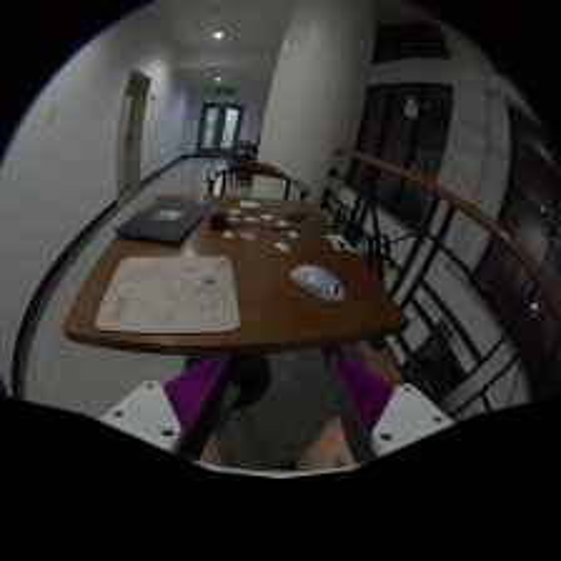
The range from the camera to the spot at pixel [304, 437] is 32.2 inches.
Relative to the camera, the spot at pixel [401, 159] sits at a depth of 150.8 inches.
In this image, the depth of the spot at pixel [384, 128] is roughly 157.5 inches.
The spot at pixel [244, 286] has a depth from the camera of 16.7 inches.
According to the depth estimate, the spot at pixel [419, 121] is 116.3 inches from the camera.
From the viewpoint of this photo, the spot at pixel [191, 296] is 14.5 inches away.
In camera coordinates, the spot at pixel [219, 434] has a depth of 29.9 inches.
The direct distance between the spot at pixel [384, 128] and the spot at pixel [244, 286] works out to 229.5 inches.
